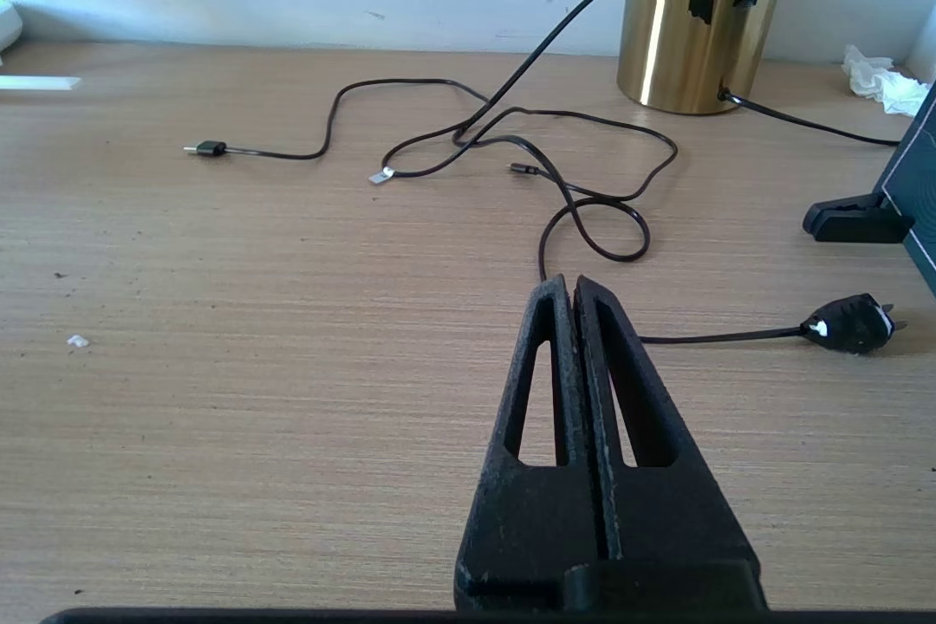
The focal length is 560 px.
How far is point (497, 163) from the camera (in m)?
0.430
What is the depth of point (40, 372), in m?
0.295
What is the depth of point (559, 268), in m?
0.352
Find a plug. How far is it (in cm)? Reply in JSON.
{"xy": [851, 326], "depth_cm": 30.5}
